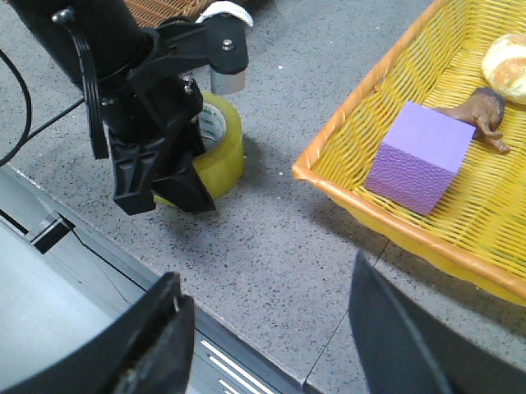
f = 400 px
Does the bread roll located at (505, 57) lie left or right of the jaws?
Answer:
right
Report the depth value at the bread roll located at (505, 57). [inches] Just the number.
Answer:
16.7
does the gripper need to shift left to line up with the yellow tape roll located at (219, 166)
Answer yes or no.
Answer:
yes
How far away from the fingertips is the yellow basket located at (472, 235)? [inches] Just the number.
Answer:
11.1
wrist view, how much up or down to line the jaws with the bread roll located at (505, 57)? [inches]
Answer:
up 1.9
How far must the arm move sideways so the gripper is aligned with the purple block? [inches]
Answer:
right 4.8
Would the gripper still be short of the purple block after advancing 18 in in the direction it points? Answer yes or no.
Answer:
no
